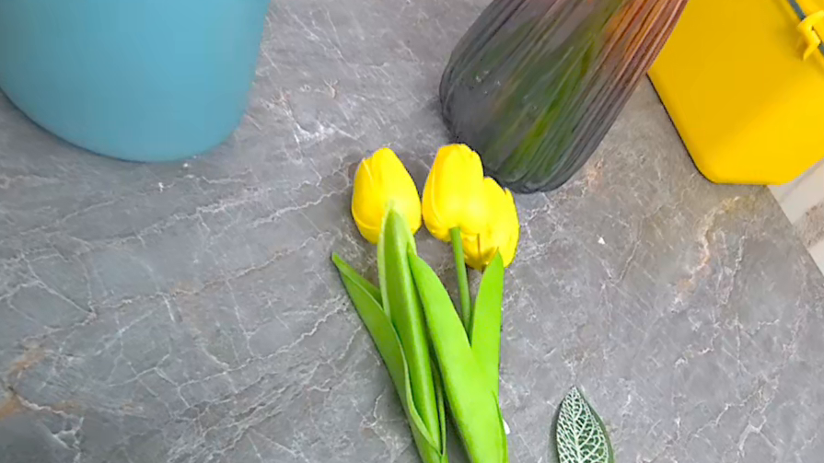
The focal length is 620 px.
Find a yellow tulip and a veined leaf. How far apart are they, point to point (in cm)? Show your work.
Yellow tulip: pixel (454, 202), depth ≈ 29.8 cm
Veined leaf: pixel (583, 440), depth ≈ 32.1 cm
Difference in the image plane ≈ 13.0 cm
Depth difference = 32.1 - 29.8 = 2.3 cm
Total distance = √(difference in the image plane² + depth difference²) = √(13.0² + 2.3²) = 13.2 cm
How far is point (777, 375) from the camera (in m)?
0.456
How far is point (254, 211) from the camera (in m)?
0.280
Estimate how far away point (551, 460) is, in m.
0.308
